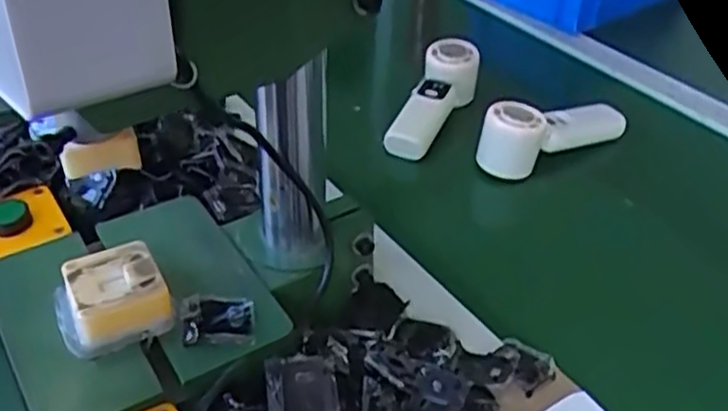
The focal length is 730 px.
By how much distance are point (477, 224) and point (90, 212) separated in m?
0.38

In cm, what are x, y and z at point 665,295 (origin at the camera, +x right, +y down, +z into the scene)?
(33.3, 10.0, 80.7)

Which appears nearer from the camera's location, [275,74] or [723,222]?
[275,74]

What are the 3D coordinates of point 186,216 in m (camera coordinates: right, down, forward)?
(-0.131, 0.008, 0.539)

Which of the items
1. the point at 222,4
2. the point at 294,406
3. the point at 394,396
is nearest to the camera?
the point at 222,4

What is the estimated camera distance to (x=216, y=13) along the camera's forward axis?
31.9cm

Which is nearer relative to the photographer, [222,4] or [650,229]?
[222,4]

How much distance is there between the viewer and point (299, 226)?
50.1 cm

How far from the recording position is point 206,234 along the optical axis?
535mm

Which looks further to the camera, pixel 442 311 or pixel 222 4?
pixel 442 311

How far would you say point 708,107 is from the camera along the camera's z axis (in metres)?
0.81

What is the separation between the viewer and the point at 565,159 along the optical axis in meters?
0.72

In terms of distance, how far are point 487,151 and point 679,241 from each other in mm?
260

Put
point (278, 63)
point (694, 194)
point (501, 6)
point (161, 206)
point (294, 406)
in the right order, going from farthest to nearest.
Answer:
1. point (501, 6)
2. point (694, 194)
3. point (161, 206)
4. point (294, 406)
5. point (278, 63)

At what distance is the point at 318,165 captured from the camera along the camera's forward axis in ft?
1.57

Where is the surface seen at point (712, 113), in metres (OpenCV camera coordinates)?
(0.387, -0.102, 0.810)

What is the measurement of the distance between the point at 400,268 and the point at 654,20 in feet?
2.23

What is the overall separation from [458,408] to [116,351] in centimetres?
21.1

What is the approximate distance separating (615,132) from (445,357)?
35.4 centimetres

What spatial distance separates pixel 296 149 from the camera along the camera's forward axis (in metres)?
0.46

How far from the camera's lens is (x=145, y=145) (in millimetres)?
598

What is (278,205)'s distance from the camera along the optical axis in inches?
19.32

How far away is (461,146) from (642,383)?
373 millimetres
